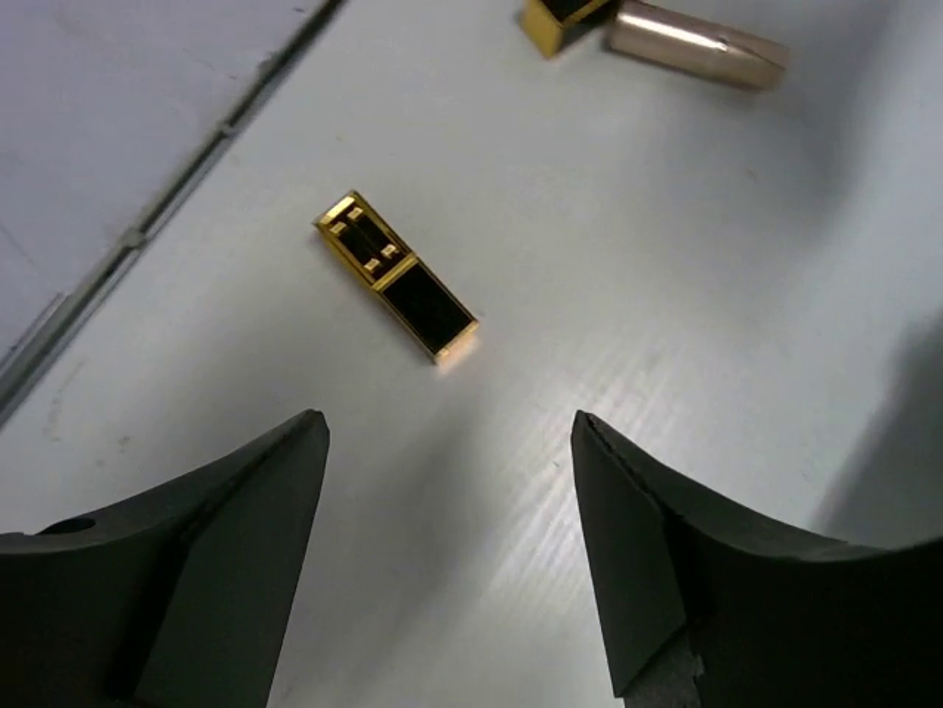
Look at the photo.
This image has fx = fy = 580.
In the left-right direction, the lipstick at (694, 42) is displaced from the claw by 4.2 in right.
The arm's lateral step to align the jaws with the case at (400, 276) is 0.9 in left.
The fingertips would draw level with the lipstick at (694, 42) after a forward move of 7.7 in.
